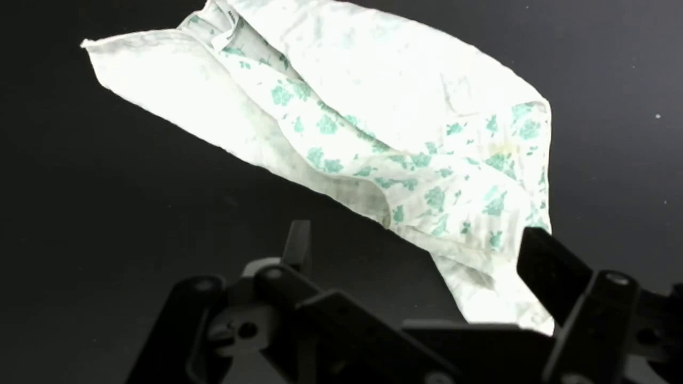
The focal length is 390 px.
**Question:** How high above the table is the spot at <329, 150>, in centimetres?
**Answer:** Approximately 1.6 centimeters

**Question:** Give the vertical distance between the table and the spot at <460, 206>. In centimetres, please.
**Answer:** Approximately 2.7 centimeters

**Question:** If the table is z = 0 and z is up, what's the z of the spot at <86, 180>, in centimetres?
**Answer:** Approximately 0.0 centimeters

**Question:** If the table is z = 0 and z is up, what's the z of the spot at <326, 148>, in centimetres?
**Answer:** Approximately 1.6 centimeters

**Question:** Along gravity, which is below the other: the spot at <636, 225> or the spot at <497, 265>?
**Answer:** The spot at <636, 225>

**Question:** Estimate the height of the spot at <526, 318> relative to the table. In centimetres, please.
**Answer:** Approximately 1.7 centimeters

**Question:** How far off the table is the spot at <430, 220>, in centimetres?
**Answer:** Approximately 3.6 centimeters

